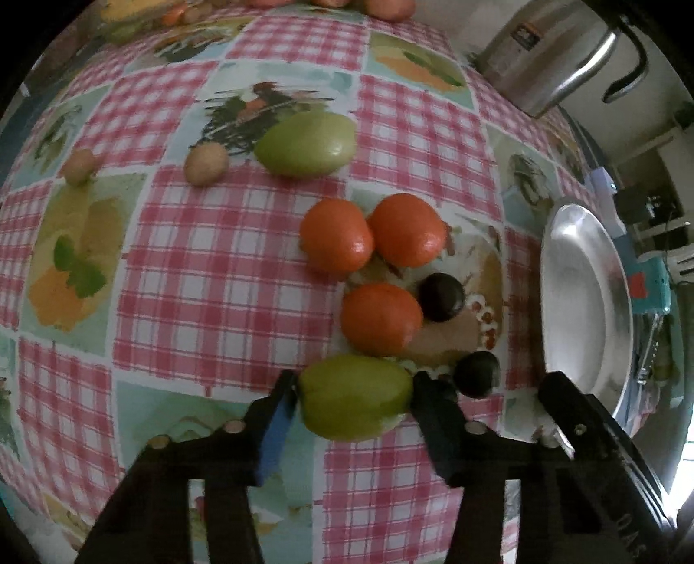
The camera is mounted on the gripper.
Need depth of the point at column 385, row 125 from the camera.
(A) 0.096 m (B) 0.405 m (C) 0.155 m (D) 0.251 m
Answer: (C)
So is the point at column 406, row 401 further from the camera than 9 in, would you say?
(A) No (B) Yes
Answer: (A)
